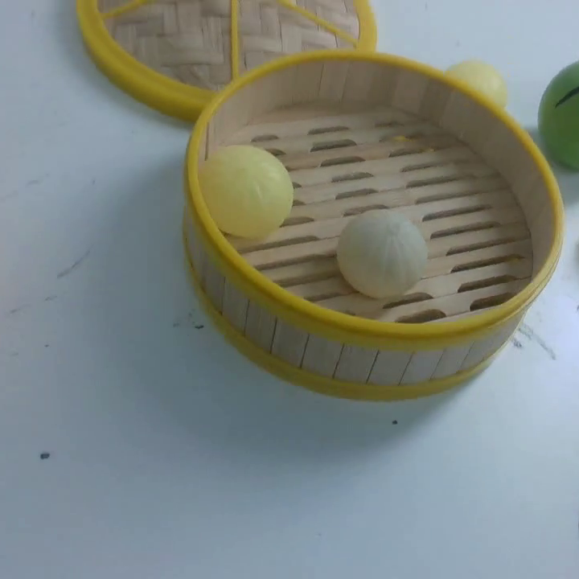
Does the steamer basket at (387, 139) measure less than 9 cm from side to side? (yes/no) No.
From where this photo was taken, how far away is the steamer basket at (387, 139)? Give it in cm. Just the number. 48.9
